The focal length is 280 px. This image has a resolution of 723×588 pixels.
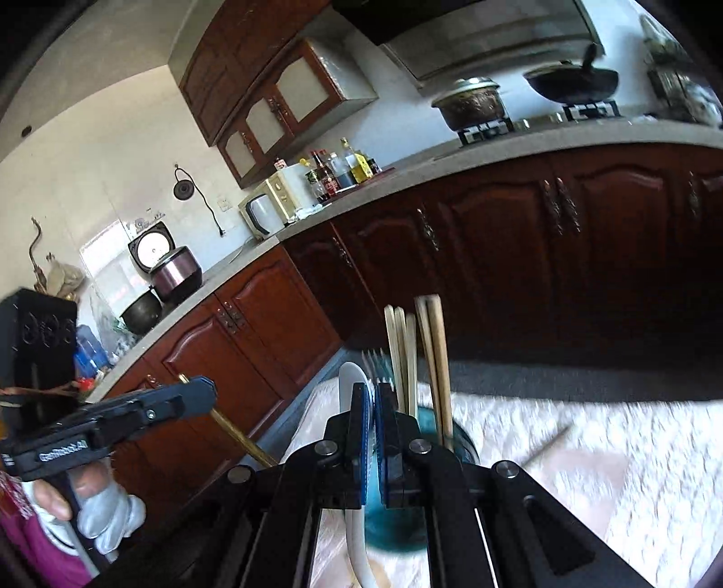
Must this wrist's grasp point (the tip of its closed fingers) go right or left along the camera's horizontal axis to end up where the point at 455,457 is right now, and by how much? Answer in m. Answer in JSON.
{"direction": "right", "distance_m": 0.026}

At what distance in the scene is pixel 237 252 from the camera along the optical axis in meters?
1.542

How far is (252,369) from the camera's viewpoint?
1215mm

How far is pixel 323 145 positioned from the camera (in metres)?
1.410

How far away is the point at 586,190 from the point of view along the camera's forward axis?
461 millimetres

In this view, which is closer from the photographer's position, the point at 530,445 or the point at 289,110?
the point at 530,445

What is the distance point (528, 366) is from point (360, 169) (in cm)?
112.1

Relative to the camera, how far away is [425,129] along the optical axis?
1062 millimetres

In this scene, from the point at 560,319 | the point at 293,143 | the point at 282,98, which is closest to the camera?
the point at 560,319

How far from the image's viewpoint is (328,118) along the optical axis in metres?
1.084

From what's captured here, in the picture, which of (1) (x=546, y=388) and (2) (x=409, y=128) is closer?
(1) (x=546, y=388)

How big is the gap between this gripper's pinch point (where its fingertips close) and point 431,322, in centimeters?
8.0

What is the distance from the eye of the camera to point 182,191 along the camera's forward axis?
4.401ft

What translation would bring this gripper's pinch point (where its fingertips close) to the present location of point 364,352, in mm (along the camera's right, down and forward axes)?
(0, 130, 1409)

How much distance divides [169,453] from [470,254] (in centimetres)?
144.2

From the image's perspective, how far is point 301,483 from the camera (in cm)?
6.4

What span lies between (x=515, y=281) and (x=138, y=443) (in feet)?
5.180

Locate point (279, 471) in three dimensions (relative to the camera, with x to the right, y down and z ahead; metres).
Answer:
(-0.025, 0.044, 0.071)

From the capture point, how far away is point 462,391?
103.6 centimetres

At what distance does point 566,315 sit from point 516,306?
178 mm

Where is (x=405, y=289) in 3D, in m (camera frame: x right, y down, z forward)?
(0.158, -0.124, 1.060)

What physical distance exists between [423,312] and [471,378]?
0.995 m

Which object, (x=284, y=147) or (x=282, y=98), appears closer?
(x=282, y=98)

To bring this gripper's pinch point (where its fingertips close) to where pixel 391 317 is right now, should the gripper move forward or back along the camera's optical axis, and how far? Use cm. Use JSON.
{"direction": "forward", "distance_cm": 8.5}

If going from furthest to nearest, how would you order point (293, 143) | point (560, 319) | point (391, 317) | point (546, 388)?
point (293, 143) > point (546, 388) > point (560, 319) > point (391, 317)

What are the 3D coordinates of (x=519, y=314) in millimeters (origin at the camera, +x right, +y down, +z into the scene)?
(516, -25, 828)

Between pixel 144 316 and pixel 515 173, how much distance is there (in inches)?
58.29
